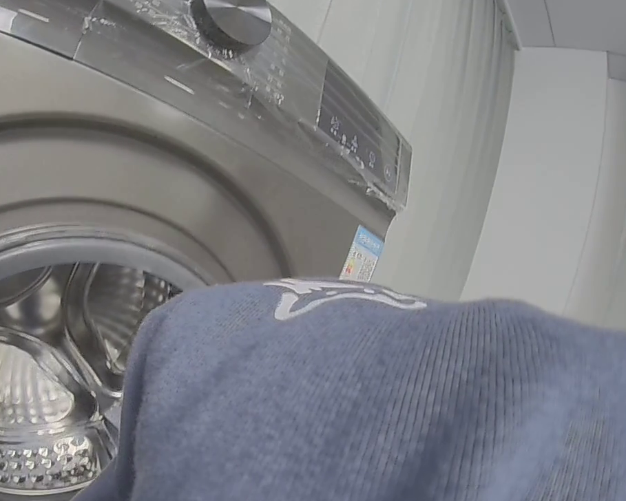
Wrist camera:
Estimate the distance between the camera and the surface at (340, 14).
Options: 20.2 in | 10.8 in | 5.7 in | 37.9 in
37.9 in
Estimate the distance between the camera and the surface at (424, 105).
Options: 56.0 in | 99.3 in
56.0 in
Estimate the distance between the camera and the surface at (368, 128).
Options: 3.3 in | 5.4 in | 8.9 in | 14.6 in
14.6 in
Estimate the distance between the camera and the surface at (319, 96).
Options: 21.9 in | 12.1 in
12.1 in
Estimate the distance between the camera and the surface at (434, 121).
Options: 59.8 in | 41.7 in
59.8 in
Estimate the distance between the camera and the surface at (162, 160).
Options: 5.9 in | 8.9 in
8.9 in
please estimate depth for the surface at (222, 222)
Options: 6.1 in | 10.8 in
10.8 in
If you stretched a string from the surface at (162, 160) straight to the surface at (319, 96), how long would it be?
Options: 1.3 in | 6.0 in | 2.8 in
6.0 in
